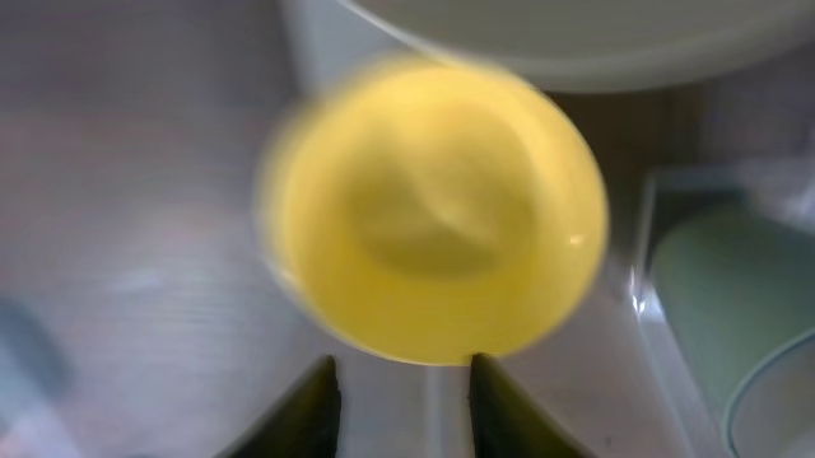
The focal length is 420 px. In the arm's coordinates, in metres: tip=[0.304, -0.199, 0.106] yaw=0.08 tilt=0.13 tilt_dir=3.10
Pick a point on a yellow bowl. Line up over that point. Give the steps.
Yellow bowl: pixel (431, 197)
Going straight down, the gripper lands at: (438, 201)
Error right in the picture ≈ -0.004 m
Error up in the picture ≈ 0.001 m
Picture right, in the arm's axes = (cos(yaw), sin(yaw)) = (cos(0.08), sin(0.08)) = (0.997, 0.080)
Picture up, in the arm's axes = (-sin(yaw), cos(yaw)) = (-0.080, 0.997)
Move = error right × picture right + error up × picture up = -0.004 × (0.997, 0.080) + 0.001 × (-0.080, 0.997) = (-0.004, 0.001) m
Goal = tip + move = (0.304, -0.199) + (-0.004, 0.001) = (0.300, -0.198) m
Length of the move = √((-0.004)² + 0.001²) = 0.004 m
Lined up already (within 0.02 m)? 0.004 < 0.02, so yes
